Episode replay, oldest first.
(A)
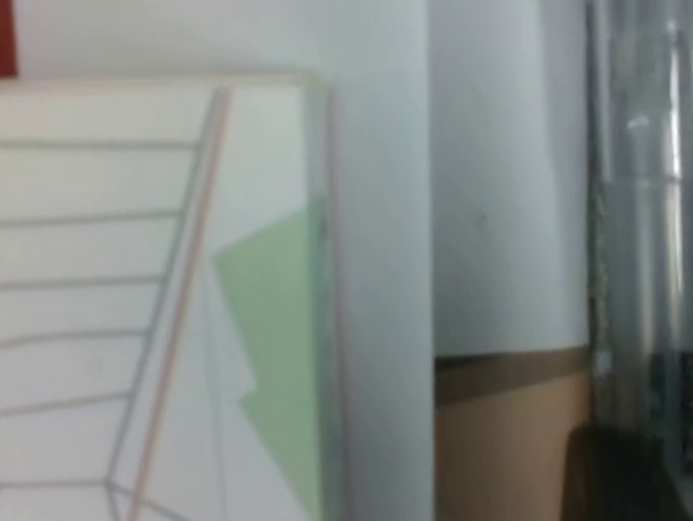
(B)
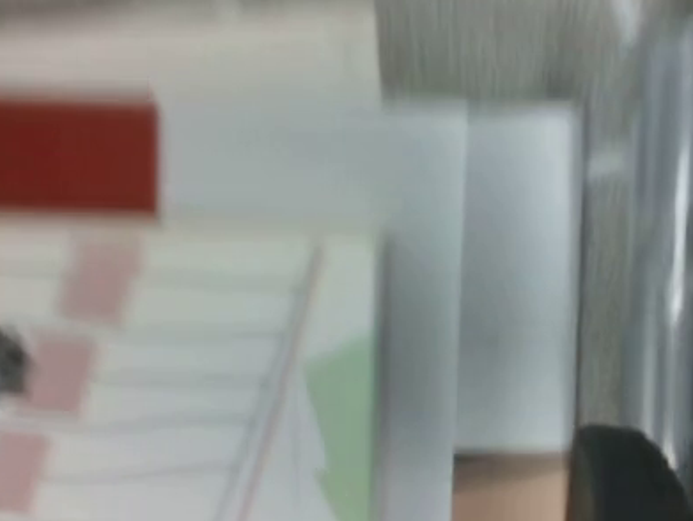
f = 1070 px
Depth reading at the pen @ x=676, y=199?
approx. 0.147 meters
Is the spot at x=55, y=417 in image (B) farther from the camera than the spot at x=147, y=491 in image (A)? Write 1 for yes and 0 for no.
1
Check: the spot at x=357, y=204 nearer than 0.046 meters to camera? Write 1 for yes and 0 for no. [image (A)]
0
